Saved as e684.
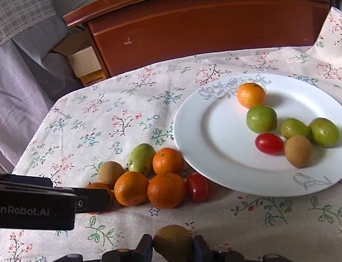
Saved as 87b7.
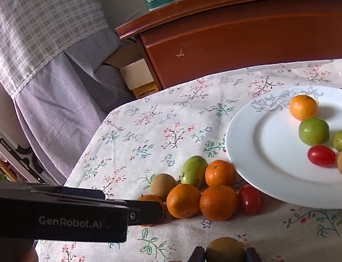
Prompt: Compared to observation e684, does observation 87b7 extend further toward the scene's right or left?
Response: left

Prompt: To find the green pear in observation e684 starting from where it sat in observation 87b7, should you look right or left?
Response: left

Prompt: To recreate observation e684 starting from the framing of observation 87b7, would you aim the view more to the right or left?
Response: right

